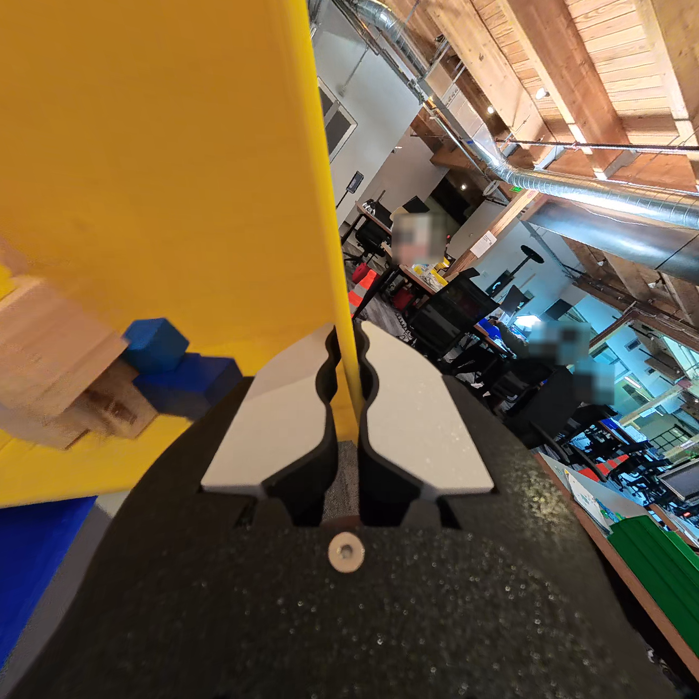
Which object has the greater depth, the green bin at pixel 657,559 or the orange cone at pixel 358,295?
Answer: orange cone
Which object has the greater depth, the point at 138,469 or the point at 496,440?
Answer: point at 138,469
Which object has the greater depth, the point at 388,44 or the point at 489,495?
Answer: point at 388,44
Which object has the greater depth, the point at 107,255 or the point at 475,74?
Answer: point at 475,74
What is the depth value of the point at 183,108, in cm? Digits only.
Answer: 13.8
